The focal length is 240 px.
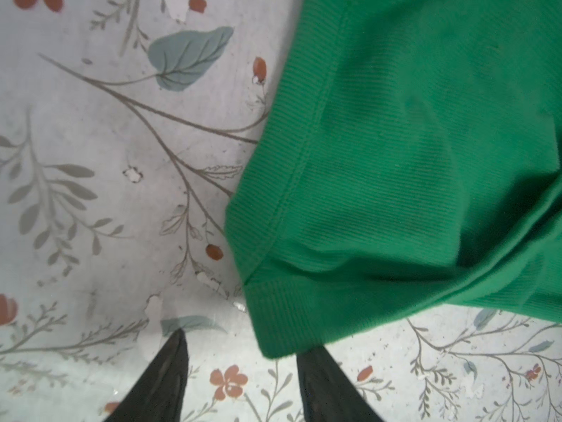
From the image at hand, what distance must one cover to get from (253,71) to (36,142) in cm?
8.1

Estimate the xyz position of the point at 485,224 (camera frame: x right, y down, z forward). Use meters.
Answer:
(0.107, 0.007, 0.144)

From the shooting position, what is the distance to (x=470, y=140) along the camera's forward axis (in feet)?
0.427

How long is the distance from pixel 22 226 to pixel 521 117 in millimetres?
225

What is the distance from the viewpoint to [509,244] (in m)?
0.133

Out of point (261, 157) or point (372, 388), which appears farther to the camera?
point (372, 388)

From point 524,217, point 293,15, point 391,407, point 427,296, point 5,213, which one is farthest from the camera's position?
point 391,407

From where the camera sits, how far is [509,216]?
0.147m

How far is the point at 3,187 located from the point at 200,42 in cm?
8.3

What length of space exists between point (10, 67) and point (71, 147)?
2.7 cm

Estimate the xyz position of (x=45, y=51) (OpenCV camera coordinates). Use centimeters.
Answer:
(-7.6, -4.9, 6.5)

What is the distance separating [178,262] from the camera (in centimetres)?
9.4

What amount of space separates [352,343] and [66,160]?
0.517 ft

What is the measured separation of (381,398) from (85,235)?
0.185m

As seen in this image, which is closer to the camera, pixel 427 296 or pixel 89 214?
pixel 89 214

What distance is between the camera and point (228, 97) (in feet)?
0.295

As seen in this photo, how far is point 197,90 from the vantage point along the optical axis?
0.085 metres

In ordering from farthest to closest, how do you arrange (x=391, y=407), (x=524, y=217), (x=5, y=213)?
(x=391, y=407), (x=524, y=217), (x=5, y=213)

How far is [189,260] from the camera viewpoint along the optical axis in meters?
0.096

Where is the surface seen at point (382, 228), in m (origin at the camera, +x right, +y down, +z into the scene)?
(0.043, 0.007, 0.111)

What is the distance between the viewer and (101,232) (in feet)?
0.266

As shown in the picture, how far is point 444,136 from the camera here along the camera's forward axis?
0.385ft

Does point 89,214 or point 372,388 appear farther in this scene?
point 372,388
